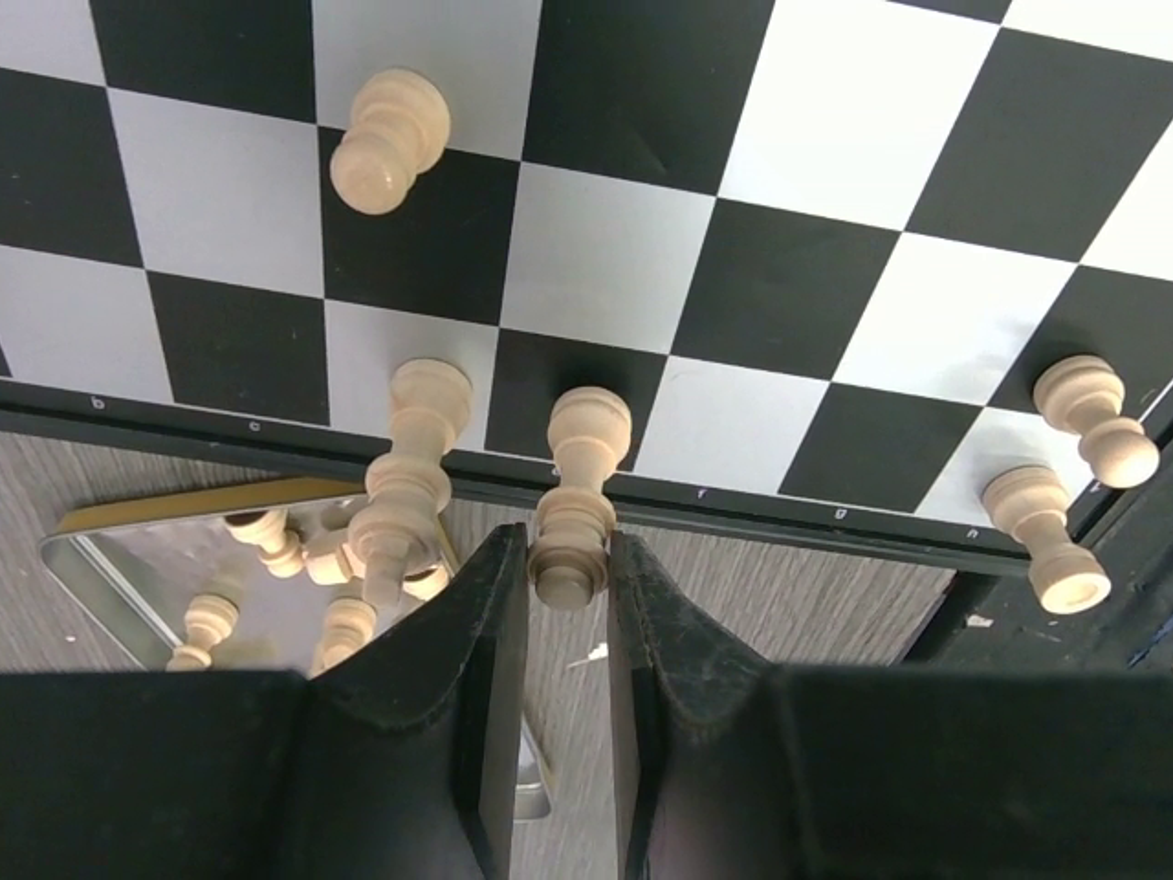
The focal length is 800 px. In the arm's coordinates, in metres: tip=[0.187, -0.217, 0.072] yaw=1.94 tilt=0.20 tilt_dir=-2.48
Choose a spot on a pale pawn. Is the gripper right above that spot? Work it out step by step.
Pale pawn: at (589, 442)
Spot straight below the gripper: (560, 539)
Offset right in the picture ≈ 0.004 m
Offset up in the picture ≈ 0.008 m
Picture right, in the arm's axes = (cos(yaw), sin(yaw)) = (cos(1.94), sin(1.94)) = (-0.361, 0.933)
Picture up, in the arm's axes = (-sin(yaw), cos(yaw)) = (-0.933, -0.361)
Move = offset right × picture right + offset up × picture up = 0.004 × (-0.361, 0.933) + 0.008 × (-0.933, -0.361) = (-0.009, 0.001) m
Goal = tip + move = (0.187, -0.217) + (-0.009, 0.001) = (0.178, -0.216) m
Length of the move = √((-0.009)² + 0.001²) = 0.009 m
Lined up (within 0.02 m)? 0.009 < 0.02, so yes
